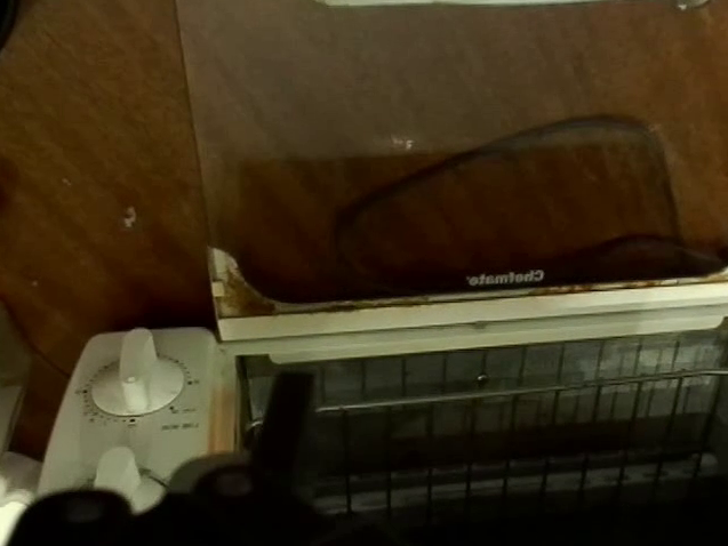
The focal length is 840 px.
[request] Distance of point [510, 471] from the lens? [cm]
[reply] approximately 44.5 cm
[request] I want to know how far point [558, 157] is from the camera. [cm]
[reply] approximately 40.7 cm
[request] What's the distance to point [353, 531] from the camera position? [cm]
[reply] approximately 9.6 cm
[request] I need to know if point [668, 459] is closer than 100 cm to the camera. True or false?
[reply] true
[request] What is the distance between the camera and point [533, 205]? [cm]
[reply] approximately 42.0 cm
[request] What's the distance between point [668, 459] and point [353, 531]? [cm]
[reply] approximately 40.8 cm
[request] Estimate the real-world distance between point [558, 157] and point [510, 471]. [cm]
[reply] approximately 16.8 cm
[request] Measure point [703, 120] to point [533, 205], straight line. [cm]
[reply] approximately 8.9 cm
